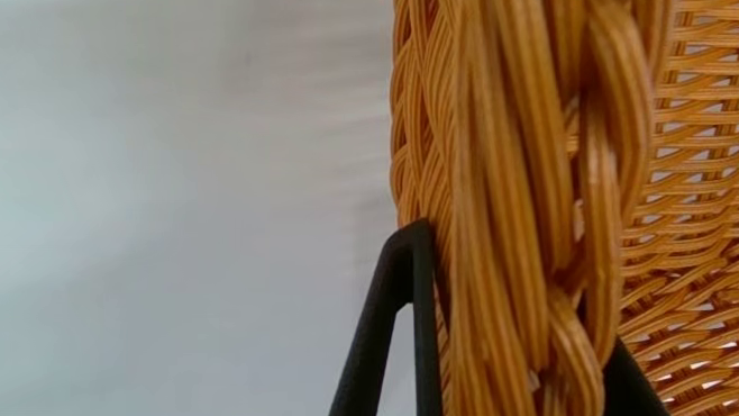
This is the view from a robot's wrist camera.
pixel x=374, y=215 or pixel x=100, y=91 nearer camera	Pixel x=100, y=91.
pixel x=165, y=377 camera range	19.4 centimetres.
pixel x=54, y=184 z-depth	16.9 centimetres.
pixel x=155, y=325 camera range	18.8 centimetres.
sensor-to-pixel x=255, y=404 distance	20.7 centimetres.
distance from camera to pixel x=385, y=139	19.9 centimetres.
